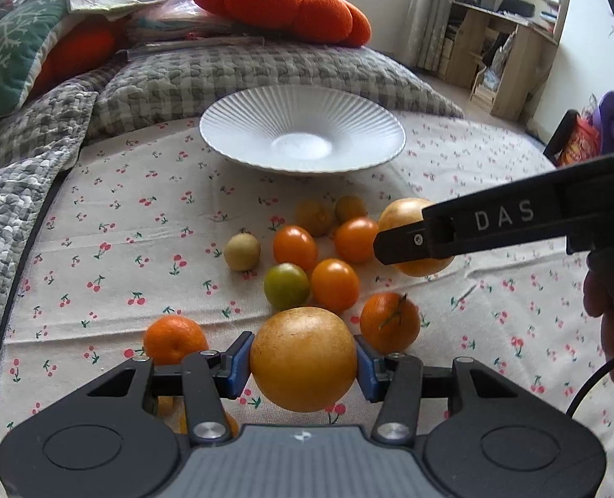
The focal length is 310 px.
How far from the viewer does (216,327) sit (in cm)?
19.0

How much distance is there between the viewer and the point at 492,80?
5.037 ft

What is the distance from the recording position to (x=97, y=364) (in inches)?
6.32

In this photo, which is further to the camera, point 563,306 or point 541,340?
point 563,306

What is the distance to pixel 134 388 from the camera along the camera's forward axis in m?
0.070

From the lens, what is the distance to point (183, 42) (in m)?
0.431

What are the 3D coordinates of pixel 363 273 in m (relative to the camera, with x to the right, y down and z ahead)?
(0.042, 0.018, 0.229)

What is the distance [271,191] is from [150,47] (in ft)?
1.320

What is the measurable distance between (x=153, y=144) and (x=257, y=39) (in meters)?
0.289

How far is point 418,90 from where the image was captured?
446 mm

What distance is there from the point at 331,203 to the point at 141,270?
171 mm

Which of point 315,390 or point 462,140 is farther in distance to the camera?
point 462,140

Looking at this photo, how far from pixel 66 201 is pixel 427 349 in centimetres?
36.5

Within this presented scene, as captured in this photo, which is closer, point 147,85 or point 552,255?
point 552,255

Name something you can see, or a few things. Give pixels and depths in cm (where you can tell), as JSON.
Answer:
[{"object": "green patterned pillow", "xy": [14, 49]}, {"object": "green-tinged tomato", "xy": [286, 285], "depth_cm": 19.3}, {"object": "orange pumpkin-shaped plush cushion", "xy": [286, 7], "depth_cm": 39.9}, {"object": "small tan round fruit", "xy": [242, 252], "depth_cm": 21.3}, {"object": "cherry-print cloth", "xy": [102, 216], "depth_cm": 24.9}, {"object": "round golden-brown fruit", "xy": [303, 358], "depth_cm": 11.7}]

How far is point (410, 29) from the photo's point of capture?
178.6cm

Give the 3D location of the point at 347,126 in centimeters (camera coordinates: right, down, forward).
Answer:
(4.8, -14.5, 34.6)

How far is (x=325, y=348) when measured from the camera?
0.395 ft
